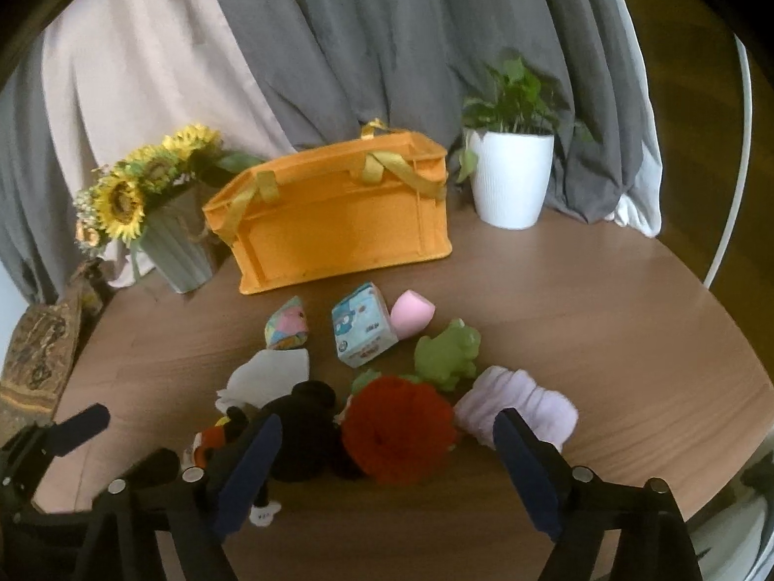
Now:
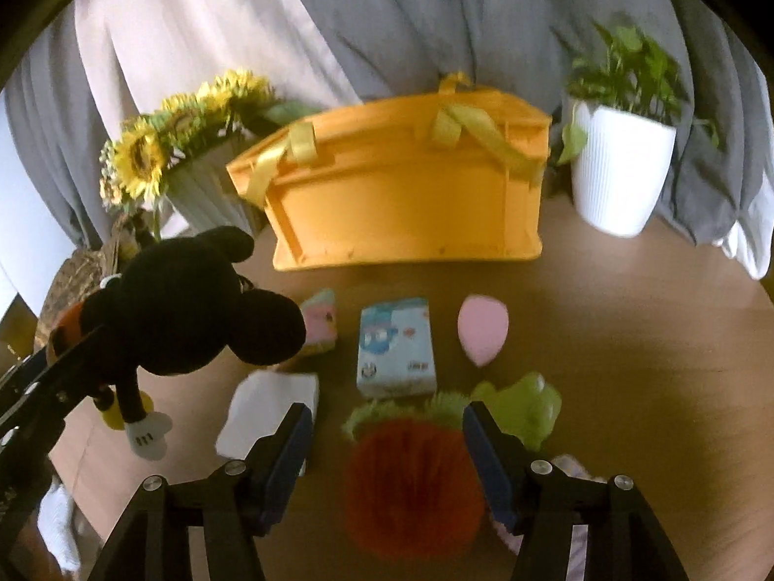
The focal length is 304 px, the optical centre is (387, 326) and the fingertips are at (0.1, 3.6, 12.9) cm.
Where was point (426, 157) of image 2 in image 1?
[359, 190]
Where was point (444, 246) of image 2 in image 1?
[377, 257]
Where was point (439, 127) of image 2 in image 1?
[367, 168]
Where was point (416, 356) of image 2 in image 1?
[369, 322]
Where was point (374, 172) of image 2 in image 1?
[321, 205]
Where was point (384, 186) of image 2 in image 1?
[329, 216]
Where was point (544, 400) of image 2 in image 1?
[466, 332]
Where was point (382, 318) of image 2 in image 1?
[344, 309]
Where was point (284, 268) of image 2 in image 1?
[251, 292]
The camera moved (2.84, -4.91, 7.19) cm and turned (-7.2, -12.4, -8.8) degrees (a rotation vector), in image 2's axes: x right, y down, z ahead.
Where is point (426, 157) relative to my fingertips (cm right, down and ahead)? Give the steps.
Match in image 1: (359, 190)
Lens distortion: too large to triangulate
Estimated depth: about 20.4 cm
Right of the camera: about 3.0 cm
Down from the camera: about -12.9 cm
Offset = (right, down, depth) - fingertips = (3.0, -12.9, 20.4) - (0.1, 3.6, 12.9) = (2.9, -16.5, 7.5) cm
Is that point where the fingertips would close? no
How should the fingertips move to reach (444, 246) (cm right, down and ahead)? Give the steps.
Match in image 1: (377, 257)
Lens distortion: too large to triangulate
Estimated depth: about 28.0 cm
Right of the camera: about 5.5 cm
Down from the camera: about -7.7 cm
Offset = (right, down, depth) - fingertips = (5.5, -7.7, 28.0) - (0.1, 3.6, 12.9) = (5.4, -11.3, 15.1) cm
Is that point where the fingertips would close? no
